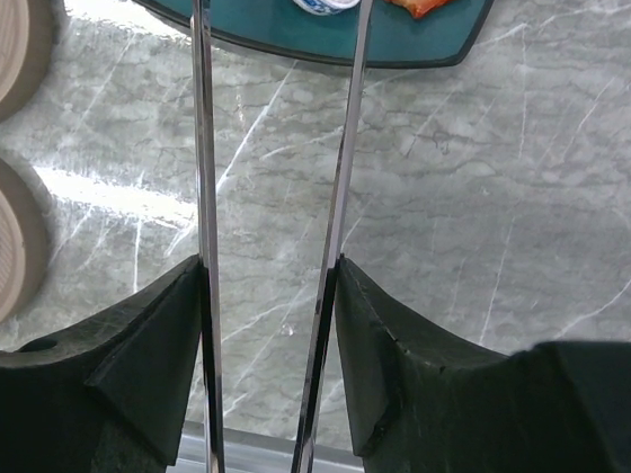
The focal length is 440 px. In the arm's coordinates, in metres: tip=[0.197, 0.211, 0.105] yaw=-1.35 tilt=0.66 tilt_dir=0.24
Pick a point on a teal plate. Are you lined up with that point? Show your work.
Teal plate: at (255, 15)
Where the gripper would land if lowered straight down: (280, 209)
Error right in the picture ≈ -0.011 m
Error up in the picture ≈ 0.097 m
Picture right, in the arm's axes = (cos(yaw), sin(yaw)) = (cos(-1.35), sin(-1.35)) = (0.219, -0.976)
Picture up, in the arm's axes = (-sin(yaw), cos(yaw)) = (0.976, 0.219)
Move = error right * picture right + error up * picture up = -0.011 * (0.219, -0.976) + 0.097 * (0.976, 0.219) = (0.092, 0.032) m
Goal = tip + move = (0.197, 0.211) + (0.092, 0.032) = (0.289, 0.243) m
Length of the move = sqrt(0.092^2 + 0.032^2) = 0.097 m
Lined up (within 0.02 m)? 0.097 >= 0.02, so no
